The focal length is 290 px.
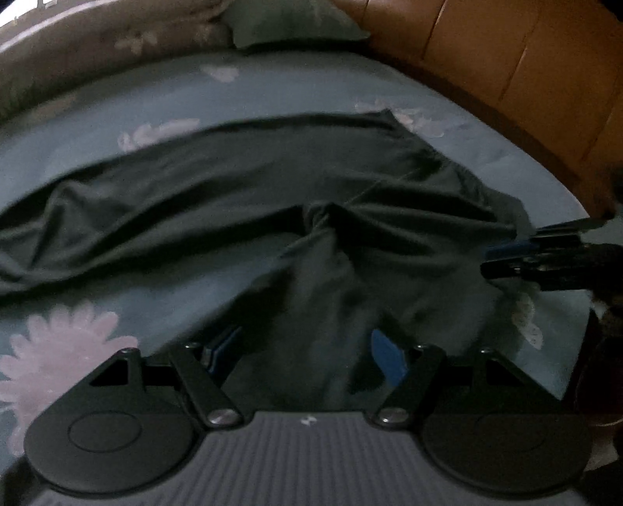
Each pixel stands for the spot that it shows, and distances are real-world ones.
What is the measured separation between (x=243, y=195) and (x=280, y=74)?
44.7cm

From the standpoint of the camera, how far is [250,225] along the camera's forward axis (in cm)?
24.1

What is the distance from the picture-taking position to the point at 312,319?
0.654 feet

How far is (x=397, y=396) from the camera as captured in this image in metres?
0.065

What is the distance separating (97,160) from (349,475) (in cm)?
42.5

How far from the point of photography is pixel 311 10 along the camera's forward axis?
0.607m

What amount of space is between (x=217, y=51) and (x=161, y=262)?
74.8 centimetres

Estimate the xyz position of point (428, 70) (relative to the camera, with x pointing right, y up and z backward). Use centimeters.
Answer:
(36.1, 57.0, -68.6)

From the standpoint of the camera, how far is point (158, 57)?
0.561 metres

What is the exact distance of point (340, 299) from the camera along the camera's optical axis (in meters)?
0.209

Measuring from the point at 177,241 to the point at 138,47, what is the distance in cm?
70.8

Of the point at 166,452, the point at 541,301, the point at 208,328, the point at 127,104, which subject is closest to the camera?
the point at 166,452

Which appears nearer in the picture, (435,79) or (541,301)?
(541,301)

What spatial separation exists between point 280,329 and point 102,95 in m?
0.664

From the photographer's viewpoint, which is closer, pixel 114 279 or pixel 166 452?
pixel 166 452

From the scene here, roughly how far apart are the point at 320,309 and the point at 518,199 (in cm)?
33.9

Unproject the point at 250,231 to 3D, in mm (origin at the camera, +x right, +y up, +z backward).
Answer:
(-49, 24, -242)

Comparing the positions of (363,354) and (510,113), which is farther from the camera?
(510,113)

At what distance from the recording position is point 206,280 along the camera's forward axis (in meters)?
0.215

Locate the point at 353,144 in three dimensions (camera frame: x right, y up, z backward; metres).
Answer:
(0.059, 0.152, -0.360)

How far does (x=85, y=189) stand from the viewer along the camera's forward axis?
0.250 m

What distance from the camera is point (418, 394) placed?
0.065m

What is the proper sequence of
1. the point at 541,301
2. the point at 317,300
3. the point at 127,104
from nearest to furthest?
1. the point at 317,300
2. the point at 541,301
3. the point at 127,104
